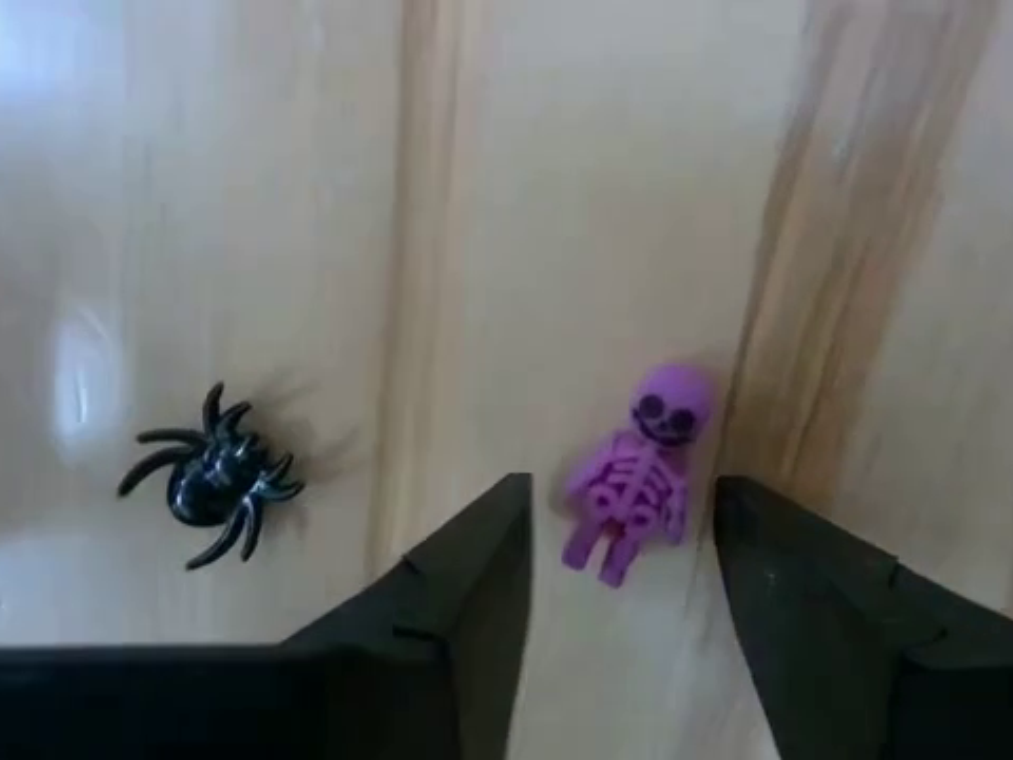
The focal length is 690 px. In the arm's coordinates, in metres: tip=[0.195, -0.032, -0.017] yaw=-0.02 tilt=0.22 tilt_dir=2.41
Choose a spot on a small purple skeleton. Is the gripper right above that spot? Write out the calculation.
Small purple skeleton: at (629, 484)
Spot straight below the gripper: (630, 504)
Error right in the picture ≈ 0.001 m
Error up in the picture ≈ 0.006 m
Picture right, in the arm's axes = (cos(yaw), sin(yaw)) = (cos(-0.02), sin(-0.02)) = (1.000, -0.020)
Picture up, in the arm's axes = (-sin(yaw), cos(yaw)) = (0.020, 1.000)
Move = error right × picture right + error up × picture up = 0.001 × (1.000, -0.020) + 0.006 × (0.020, 1.000) = (0.001, 0.006) m
Goal = tip + move = (0.195, -0.032) + (0.001, 0.006) = (0.196, -0.026) m
Length of the move = √(0.001² + 0.006²) = 0.006 m
Lined up (within 0.02 m)? 0.006 < 0.02, so yes
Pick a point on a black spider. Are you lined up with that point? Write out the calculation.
Black spider: at (226, 482)
Spot straight below the gripper: (630, 504)
Error right in the picture ≈ -0.066 m
Error up in the picture ≈ 0.002 m
Picture right, in the arm's axes = (cos(yaw), sin(yaw)) = (cos(-0.02), sin(-0.02)) = (1.000, -0.020)
Picture up, in the arm's axes = (-sin(yaw), cos(yaw)) = (0.020, 1.000)
Move = error right × picture right + error up × picture up = -0.066 × (1.000, -0.020) + 0.002 × (0.020, 1.000) = (-0.066, 0.003) m
Goal = tip + move = (0.195, -0.032) + (-0.066, 0.003) = (0.129, -0.029) m
Length of the move = √((-0.066)² + 0.003²) = 0.066 m
Lined up (within 0.02 m)? 0.066 ≥ 0.02, so no
